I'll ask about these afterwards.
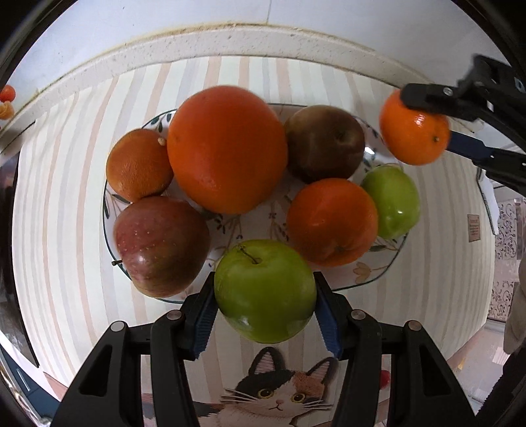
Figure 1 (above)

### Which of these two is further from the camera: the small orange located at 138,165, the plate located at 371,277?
plate

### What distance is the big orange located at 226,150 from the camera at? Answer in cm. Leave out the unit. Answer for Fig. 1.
9.6

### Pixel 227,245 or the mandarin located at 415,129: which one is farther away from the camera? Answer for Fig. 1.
pixel 227,245

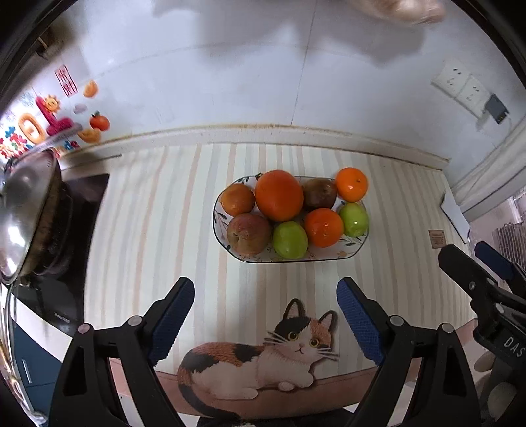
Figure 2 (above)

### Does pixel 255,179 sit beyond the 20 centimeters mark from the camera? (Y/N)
Y.

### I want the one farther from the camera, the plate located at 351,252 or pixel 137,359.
plate located at 351,252

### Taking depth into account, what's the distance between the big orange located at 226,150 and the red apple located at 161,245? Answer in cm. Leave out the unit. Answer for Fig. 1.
6.1

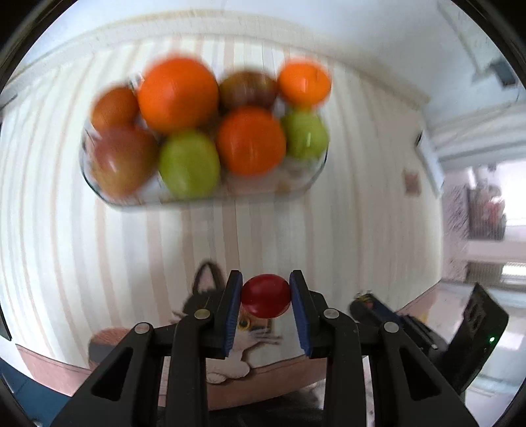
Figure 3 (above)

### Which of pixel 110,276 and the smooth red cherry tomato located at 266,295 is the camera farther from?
pixel 110,276

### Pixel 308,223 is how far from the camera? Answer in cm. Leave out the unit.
24.4

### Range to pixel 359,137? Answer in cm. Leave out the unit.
28.1

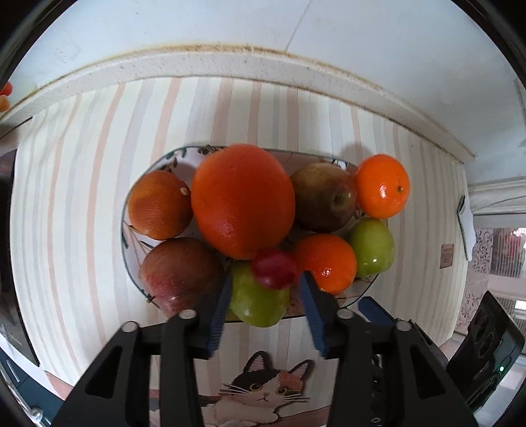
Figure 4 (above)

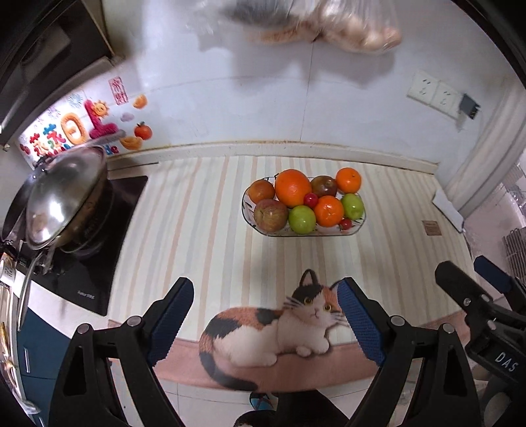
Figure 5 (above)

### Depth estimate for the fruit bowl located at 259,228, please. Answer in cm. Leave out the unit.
39.2

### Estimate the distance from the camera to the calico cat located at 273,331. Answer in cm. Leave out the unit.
31.4

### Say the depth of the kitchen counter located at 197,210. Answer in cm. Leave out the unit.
44.8

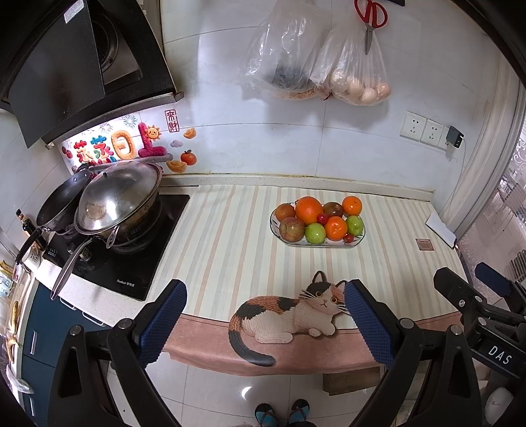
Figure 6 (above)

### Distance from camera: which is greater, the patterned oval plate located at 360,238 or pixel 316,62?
patterned oval plate located at 360,238

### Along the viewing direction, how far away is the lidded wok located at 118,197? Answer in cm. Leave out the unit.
41.4

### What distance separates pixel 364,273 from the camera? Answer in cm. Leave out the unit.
46.4

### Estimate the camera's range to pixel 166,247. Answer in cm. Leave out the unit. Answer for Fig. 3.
19.1

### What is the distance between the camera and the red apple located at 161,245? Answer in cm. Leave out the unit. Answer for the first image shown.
9.7

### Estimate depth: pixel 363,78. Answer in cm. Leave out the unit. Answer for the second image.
26.1

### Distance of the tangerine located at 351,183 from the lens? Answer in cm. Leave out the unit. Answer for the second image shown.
31.4

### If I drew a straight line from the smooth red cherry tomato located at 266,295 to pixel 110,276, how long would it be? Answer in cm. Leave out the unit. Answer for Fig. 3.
17.8

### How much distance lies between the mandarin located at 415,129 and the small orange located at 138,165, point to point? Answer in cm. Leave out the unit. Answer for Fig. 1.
17.9

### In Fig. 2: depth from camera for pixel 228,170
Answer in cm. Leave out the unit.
39.5

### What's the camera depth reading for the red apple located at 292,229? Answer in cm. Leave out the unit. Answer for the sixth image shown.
49.1

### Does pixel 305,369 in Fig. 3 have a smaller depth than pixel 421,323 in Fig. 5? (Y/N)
Y.

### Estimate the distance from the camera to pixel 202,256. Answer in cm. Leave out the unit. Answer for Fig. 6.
51.3

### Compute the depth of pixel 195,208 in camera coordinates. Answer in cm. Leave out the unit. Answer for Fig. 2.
36.0

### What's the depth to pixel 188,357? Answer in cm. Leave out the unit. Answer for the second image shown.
26.1

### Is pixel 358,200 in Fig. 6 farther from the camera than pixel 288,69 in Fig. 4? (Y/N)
Y.

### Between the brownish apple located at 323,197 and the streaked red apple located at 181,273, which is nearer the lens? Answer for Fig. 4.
streaked red apple

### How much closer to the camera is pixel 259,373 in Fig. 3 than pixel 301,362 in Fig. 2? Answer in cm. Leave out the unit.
5.1

